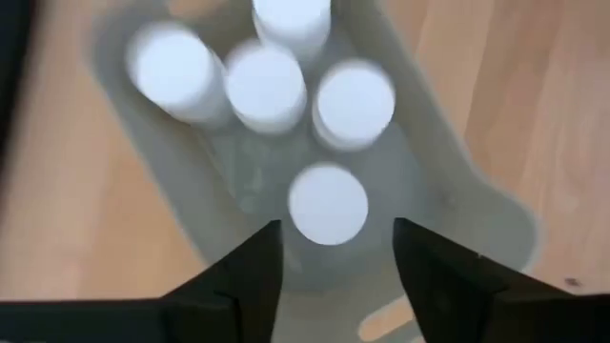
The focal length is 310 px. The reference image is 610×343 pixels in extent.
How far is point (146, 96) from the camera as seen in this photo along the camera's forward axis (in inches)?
5.86

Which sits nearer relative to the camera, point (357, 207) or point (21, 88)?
point (357, 207)

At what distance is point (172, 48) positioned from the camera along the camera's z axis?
133 millimetres

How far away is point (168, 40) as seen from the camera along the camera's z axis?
0.435ft

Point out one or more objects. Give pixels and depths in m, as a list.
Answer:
- pale grey basket [457, 206]: 0.213 m

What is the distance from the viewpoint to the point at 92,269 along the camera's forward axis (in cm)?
21.2

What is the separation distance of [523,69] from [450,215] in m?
0.116

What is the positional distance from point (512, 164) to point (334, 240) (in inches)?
6.24

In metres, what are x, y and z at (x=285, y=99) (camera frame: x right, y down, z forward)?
(-0.010, -0.034, 0.140)

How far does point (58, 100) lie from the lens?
20.9 cm

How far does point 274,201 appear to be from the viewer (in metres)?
0.213

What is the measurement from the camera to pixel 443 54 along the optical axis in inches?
8.42

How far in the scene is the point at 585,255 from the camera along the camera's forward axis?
22.1 cm

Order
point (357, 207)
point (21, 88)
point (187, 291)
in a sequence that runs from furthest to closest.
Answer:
point (21, 88) > point (357, 207) > point (187, 291)

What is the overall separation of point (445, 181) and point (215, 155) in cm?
16.0

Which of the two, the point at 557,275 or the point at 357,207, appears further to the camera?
the point at 557,275

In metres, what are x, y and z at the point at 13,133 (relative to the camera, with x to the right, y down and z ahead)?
(-0.200, -0.028, 0.209)

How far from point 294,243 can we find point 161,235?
9.2cm
